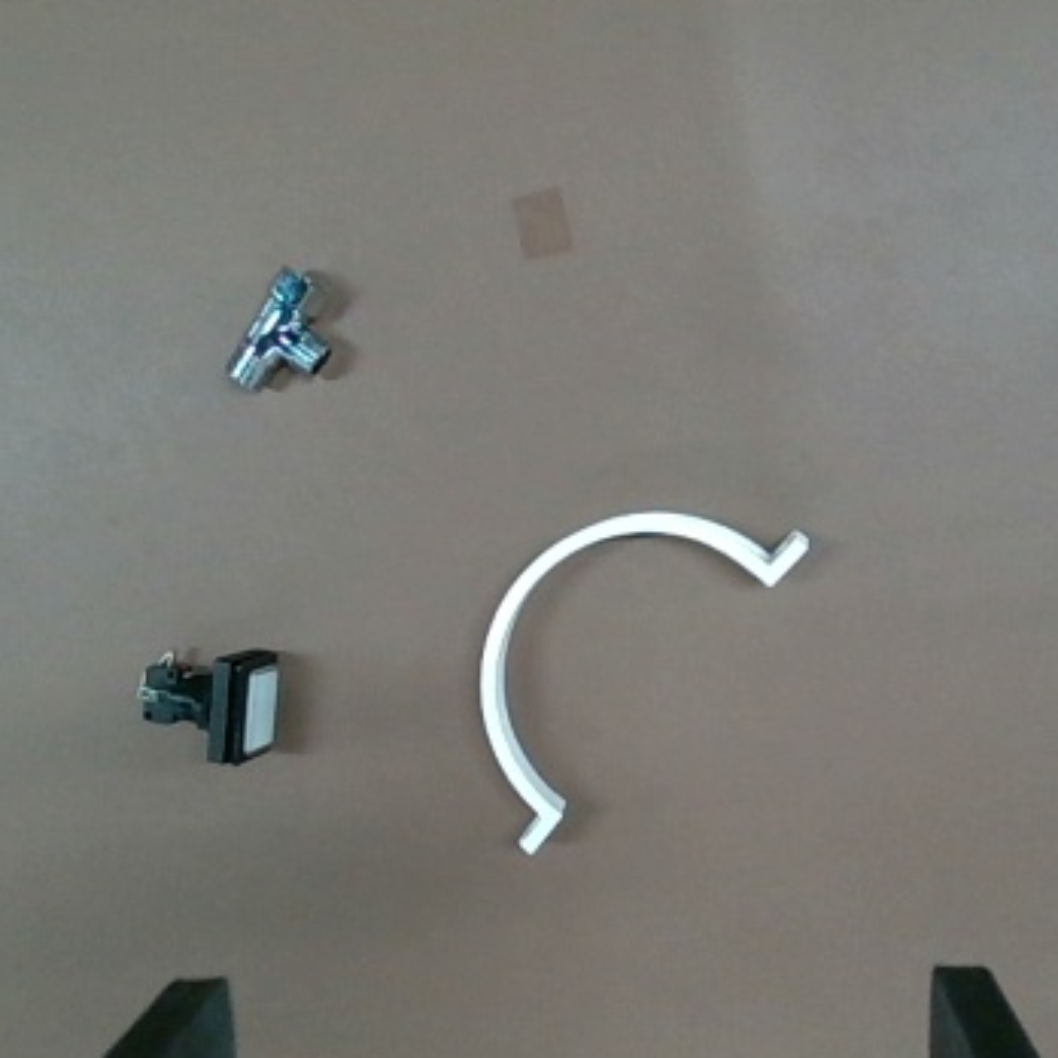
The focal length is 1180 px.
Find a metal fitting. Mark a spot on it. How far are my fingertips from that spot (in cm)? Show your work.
Where the fingertips would meet: pixel (589, 996), depth ≈ 16.4 cm
Metal fitting: pixel (278, 338), depth ≈ 54.5 cm
Forward = object depth - fingertip depth = 54.5 - 16.4 = 38.1 cm
Right of the fingertips ≈ -16.8 cm
Down from the fingertips ≈ -16.1 cm
Total distance = √(forward² + right² + down²) = √(38.1² + (-16.8)² + (-16.1)²) = 44.6 cm
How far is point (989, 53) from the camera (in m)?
0.538
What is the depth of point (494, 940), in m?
0.582
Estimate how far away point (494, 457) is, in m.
0.560
